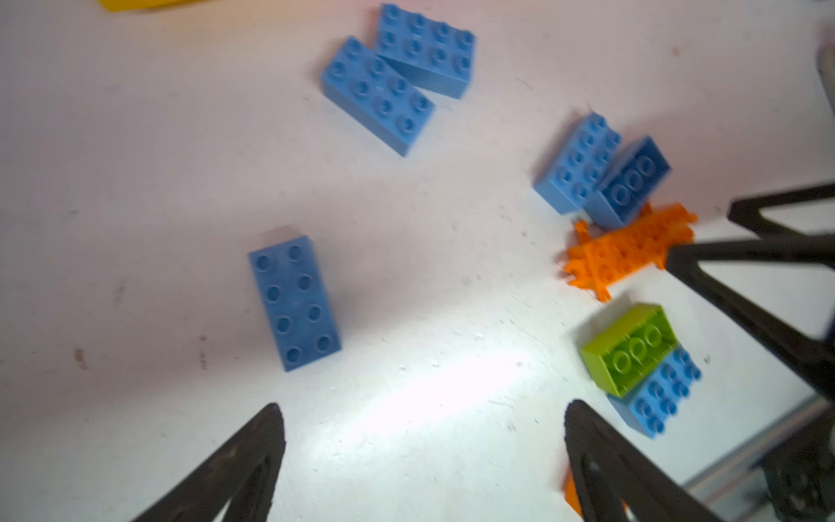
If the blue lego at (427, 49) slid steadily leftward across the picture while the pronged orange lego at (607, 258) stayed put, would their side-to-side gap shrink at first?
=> no
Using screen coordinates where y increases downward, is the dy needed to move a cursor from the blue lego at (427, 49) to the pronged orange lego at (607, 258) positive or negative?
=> positive
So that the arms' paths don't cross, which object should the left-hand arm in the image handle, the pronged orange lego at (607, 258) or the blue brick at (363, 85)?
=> the blue brick
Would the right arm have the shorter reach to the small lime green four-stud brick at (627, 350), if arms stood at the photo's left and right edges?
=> yes
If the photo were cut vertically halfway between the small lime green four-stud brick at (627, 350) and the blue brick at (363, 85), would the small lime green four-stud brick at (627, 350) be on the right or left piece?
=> right
